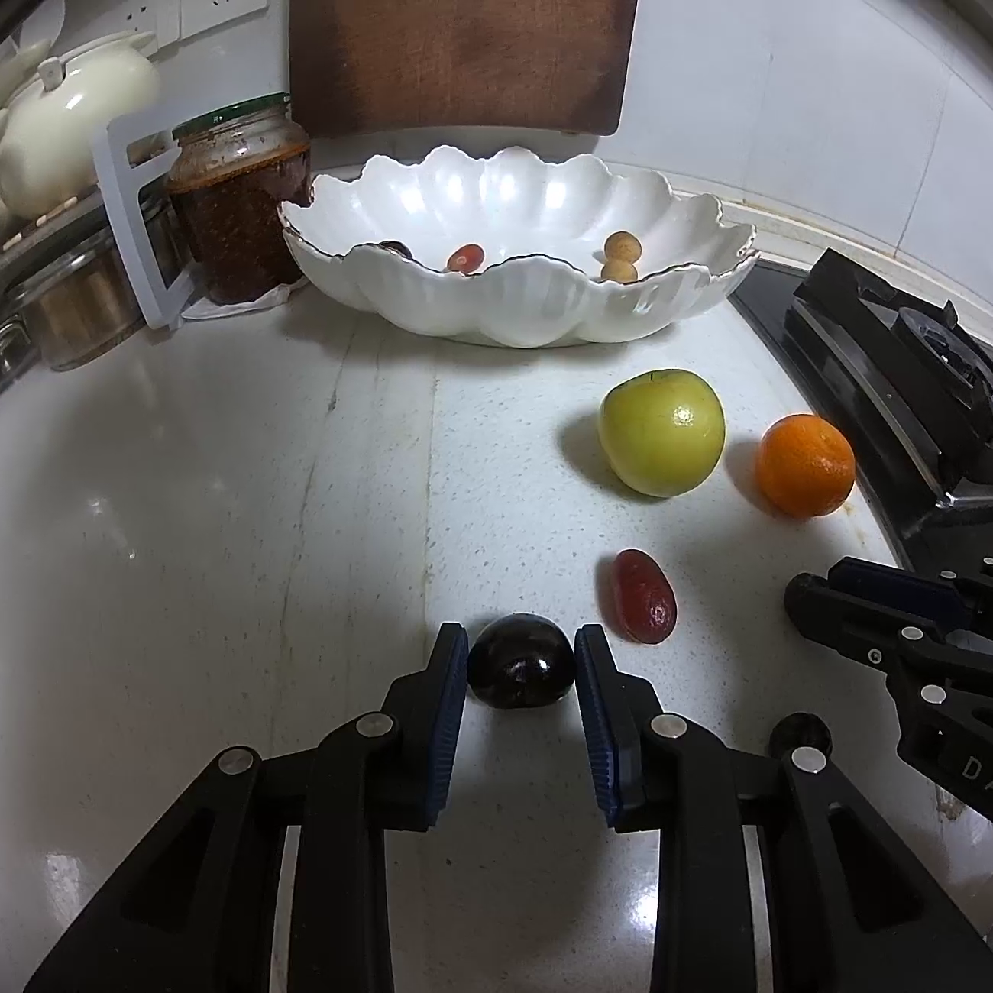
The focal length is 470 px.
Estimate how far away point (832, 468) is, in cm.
15.5
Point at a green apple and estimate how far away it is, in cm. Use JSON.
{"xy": [659, 422], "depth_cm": 14.8}
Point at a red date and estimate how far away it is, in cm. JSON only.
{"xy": [646, 608], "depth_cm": 13.6}
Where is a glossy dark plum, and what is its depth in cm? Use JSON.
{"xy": [523, 663], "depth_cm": 11.7}
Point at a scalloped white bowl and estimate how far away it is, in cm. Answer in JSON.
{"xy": [540, 218], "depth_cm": 32.7}
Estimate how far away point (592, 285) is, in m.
0.158
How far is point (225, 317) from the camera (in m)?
0.254
